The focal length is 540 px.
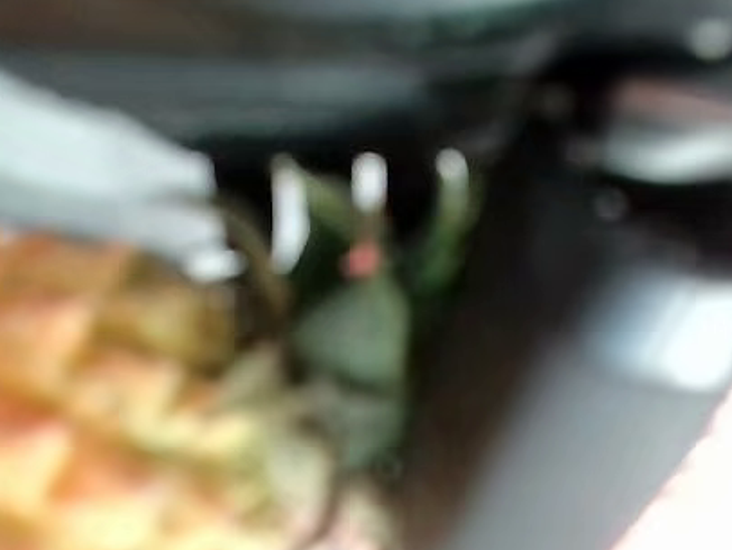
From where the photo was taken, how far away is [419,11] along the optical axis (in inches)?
1.62

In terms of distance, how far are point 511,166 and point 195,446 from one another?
4.8 centimetres

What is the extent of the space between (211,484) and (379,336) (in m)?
0.031

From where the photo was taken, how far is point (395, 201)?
0.076 metres

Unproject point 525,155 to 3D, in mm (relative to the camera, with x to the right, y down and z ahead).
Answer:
(13, -10, 46)

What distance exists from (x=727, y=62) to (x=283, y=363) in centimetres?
6.1

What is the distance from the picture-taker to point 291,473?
7.7 cm

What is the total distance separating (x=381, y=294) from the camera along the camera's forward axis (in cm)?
8.0

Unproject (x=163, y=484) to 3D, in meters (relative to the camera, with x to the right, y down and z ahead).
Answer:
(-0.024, 0.025, 0.064)

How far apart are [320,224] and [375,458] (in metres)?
0.035

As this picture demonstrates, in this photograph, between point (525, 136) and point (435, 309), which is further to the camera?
point (435, 309)

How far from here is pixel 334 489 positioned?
3.01 inches

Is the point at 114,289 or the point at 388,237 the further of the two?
the point at 388,237

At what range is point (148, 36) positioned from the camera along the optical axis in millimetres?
45

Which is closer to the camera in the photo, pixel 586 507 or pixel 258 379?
pixel 586 507

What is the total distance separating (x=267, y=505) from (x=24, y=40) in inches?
2.36

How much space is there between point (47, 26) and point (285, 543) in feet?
0.218

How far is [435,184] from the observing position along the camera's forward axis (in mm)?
72

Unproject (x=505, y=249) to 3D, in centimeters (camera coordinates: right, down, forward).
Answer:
(1.2, -0.2, 4.7)

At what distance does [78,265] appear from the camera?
55 millimetres

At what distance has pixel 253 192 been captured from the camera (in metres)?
0.078
